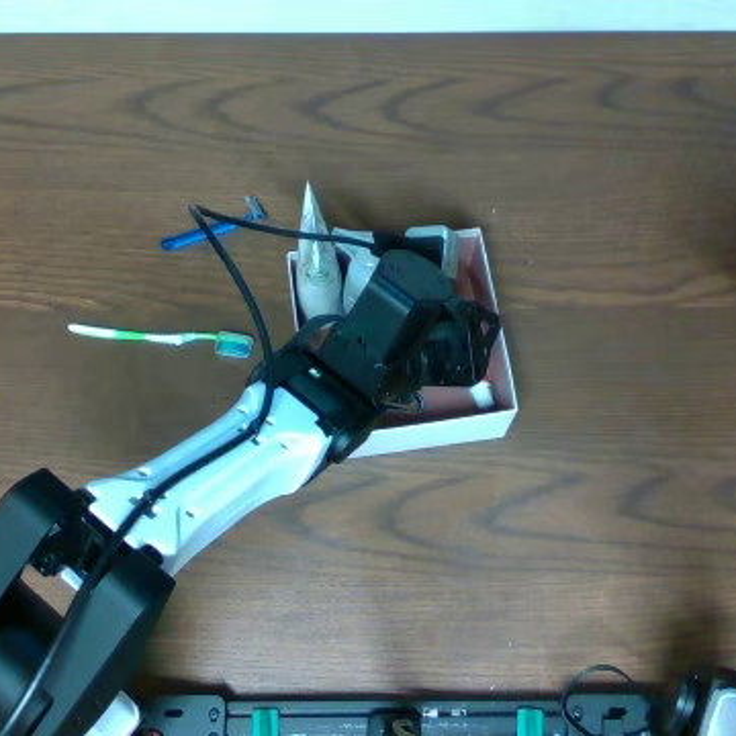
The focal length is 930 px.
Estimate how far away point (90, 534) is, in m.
0.466
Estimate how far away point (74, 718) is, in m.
0.460
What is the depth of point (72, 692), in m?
0.438
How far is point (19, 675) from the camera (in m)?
0.450
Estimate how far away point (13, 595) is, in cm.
47.5
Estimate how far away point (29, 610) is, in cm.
47.3
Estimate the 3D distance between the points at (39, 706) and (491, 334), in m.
0.494
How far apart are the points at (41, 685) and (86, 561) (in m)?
0.063
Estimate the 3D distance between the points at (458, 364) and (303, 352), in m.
0.144
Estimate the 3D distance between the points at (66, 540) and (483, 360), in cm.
39.7
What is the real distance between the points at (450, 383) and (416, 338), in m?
0.113
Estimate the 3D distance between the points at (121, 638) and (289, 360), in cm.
24.9
